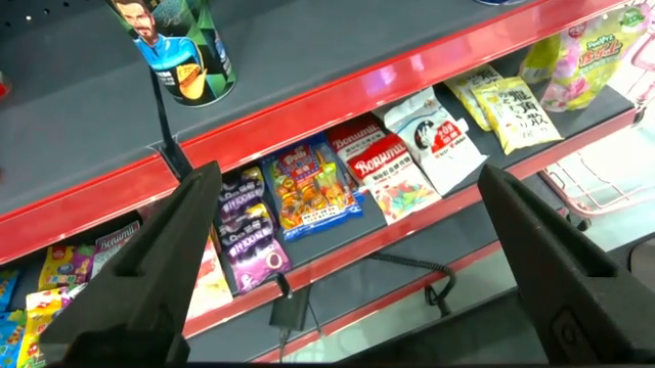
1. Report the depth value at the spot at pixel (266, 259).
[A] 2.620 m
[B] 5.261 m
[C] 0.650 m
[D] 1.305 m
C
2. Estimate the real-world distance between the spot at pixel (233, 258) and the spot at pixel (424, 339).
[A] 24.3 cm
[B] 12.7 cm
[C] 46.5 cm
C
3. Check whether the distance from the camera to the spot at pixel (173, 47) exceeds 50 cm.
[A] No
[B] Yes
A
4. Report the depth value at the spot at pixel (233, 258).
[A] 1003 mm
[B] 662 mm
B
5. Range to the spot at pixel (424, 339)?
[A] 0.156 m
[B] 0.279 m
B
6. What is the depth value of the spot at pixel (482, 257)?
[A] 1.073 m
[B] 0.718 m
A
